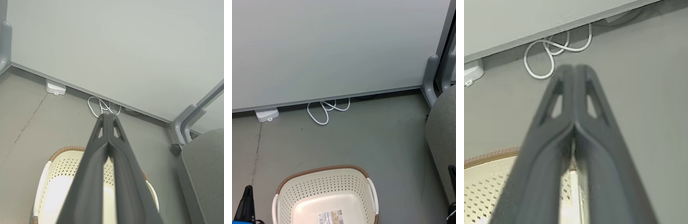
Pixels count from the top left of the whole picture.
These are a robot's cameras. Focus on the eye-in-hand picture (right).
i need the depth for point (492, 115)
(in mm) The distance between the lens and point (492, 115) is 813 millimeters.
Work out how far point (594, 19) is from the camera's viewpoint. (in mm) The depth of point (594, 19) is 785 millimeters.
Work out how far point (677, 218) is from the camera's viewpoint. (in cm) The estimated depth of point (677, 218) from the camera is 53.1 centimeters.
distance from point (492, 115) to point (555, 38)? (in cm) The segment joining point (492, 115) and point (555, 38) has a length of 26.7 centimeters.
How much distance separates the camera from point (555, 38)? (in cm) The distance from the camera to point (555, 38) is 89.6 centimeters.
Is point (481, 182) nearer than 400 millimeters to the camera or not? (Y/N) N
